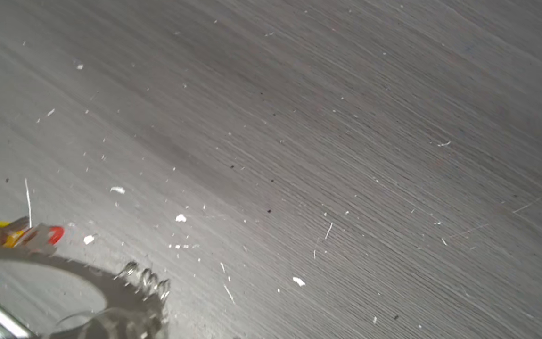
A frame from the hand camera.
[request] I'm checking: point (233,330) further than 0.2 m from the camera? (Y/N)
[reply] Y
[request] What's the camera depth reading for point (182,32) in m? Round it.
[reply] Roughly 0.34 m
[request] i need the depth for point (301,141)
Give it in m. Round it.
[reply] Roughly 0.33 m
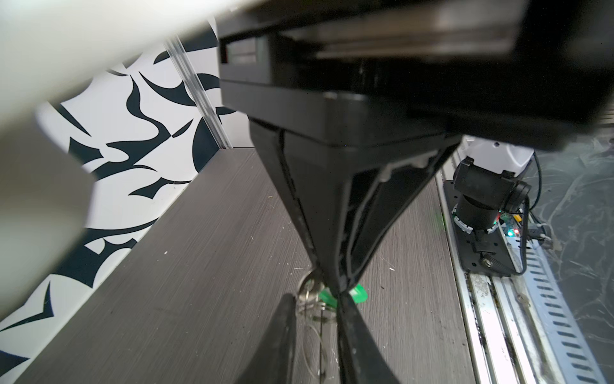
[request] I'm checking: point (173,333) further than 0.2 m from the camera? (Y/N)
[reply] Y
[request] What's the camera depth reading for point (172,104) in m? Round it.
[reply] Roughly 0.67 m
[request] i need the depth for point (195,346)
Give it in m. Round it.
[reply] Roughly 0.35 m
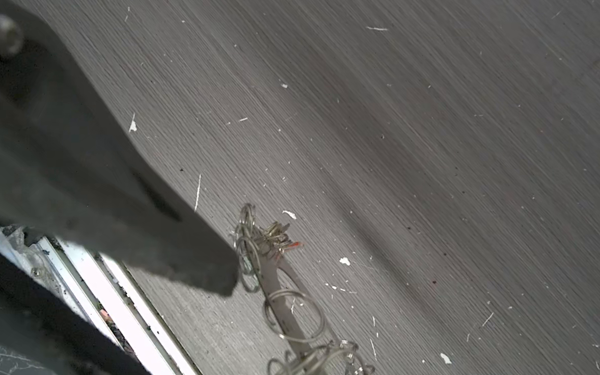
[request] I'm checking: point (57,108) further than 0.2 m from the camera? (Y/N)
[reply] N
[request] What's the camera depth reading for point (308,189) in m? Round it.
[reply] Roughly 0.38 m
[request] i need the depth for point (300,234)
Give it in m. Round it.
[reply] Roughly 0.37 m
